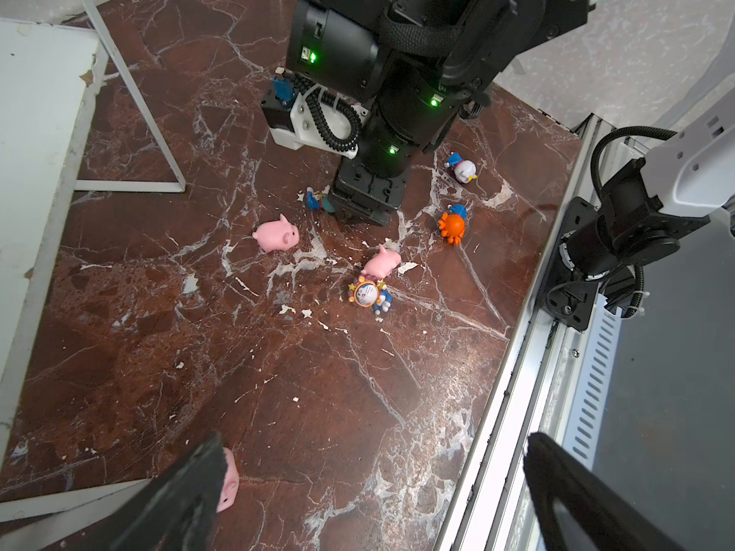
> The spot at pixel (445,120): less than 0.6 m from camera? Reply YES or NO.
YES
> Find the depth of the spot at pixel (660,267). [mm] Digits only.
462
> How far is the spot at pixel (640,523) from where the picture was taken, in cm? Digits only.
5.9
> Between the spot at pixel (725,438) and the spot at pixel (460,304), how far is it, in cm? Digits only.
37.0
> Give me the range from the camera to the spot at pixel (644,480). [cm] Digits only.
34.4
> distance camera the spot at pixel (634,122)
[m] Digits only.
0.553
